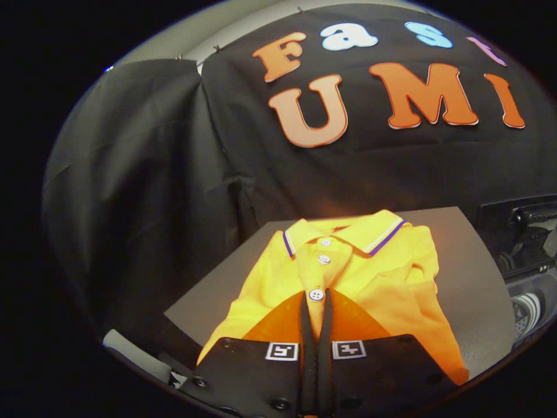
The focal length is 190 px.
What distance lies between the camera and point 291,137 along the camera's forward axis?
662 mm

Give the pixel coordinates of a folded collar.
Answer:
[372,235]

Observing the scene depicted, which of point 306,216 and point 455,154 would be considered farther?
point 306,216

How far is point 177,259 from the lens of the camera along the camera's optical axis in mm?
597

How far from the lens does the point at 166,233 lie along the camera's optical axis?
57.0cm

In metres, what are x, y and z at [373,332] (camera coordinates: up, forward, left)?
(-0.074, 0.065, -0.044)

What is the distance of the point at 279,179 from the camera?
77.4 centimetres

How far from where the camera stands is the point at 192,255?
2.139 ft

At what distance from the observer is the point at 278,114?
0.639 metres

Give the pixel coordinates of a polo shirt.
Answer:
(381, 278)

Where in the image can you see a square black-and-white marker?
[281, 351]

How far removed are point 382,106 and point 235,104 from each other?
0.589 meters

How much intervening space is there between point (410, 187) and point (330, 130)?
0.366 metres

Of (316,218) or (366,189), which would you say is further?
(316,218)

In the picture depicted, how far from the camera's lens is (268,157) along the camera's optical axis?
0.752 metres

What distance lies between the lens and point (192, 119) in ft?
2.159

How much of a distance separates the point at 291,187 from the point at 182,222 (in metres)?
0.463

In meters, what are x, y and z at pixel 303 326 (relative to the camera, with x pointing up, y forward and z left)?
(-0.075, 0.083, -0.010)

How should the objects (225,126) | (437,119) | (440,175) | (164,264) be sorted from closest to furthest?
(437,119)
(440,175)
(164,264)
(225,126)

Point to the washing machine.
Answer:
(532, 284)

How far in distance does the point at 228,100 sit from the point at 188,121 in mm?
203

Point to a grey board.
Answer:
[474,278]
